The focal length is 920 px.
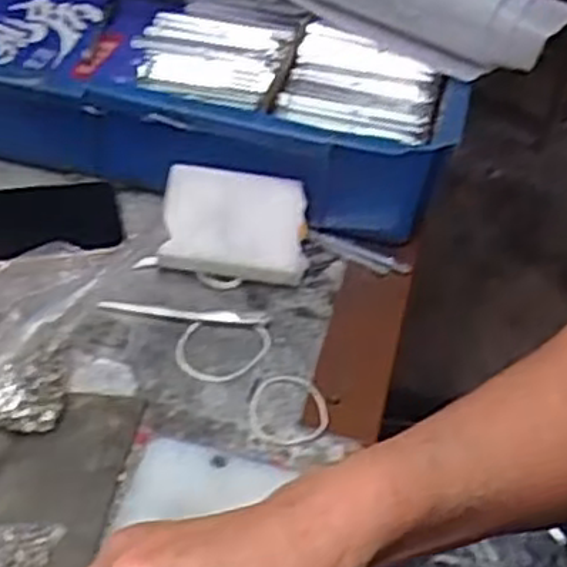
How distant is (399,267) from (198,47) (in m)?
0.219

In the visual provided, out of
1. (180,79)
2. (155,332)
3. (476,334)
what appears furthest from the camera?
(476,334)

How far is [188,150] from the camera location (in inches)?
20.86

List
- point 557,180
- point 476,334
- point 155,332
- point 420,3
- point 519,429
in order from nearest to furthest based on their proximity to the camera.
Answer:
point 519,429 < point 155,332 < point 420,3 < point 476,334 < point 557,180

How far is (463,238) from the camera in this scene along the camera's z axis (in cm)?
153.6

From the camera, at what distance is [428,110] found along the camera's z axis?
555mm

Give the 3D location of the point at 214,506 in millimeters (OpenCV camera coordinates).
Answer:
(-31, 100, 413)

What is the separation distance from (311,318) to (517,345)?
981 mm

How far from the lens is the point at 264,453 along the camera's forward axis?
1.423 ft

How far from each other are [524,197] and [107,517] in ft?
4.385

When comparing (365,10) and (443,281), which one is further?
(443,281)

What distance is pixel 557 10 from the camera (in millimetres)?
529

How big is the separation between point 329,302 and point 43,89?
0.682ft

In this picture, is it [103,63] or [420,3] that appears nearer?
[420,3]

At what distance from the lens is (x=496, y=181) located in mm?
1617

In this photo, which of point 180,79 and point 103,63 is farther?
point 103,63

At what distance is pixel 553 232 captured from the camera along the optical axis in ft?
5.169

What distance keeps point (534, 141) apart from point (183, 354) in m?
1.328

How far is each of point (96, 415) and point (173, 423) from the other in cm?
3.7

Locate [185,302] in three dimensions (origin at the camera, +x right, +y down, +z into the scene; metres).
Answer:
(-0.055, 0.011, 0.510)

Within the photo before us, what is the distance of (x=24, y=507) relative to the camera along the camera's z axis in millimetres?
396

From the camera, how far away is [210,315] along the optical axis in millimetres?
500

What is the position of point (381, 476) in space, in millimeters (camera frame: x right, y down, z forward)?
(35, 70, 338)
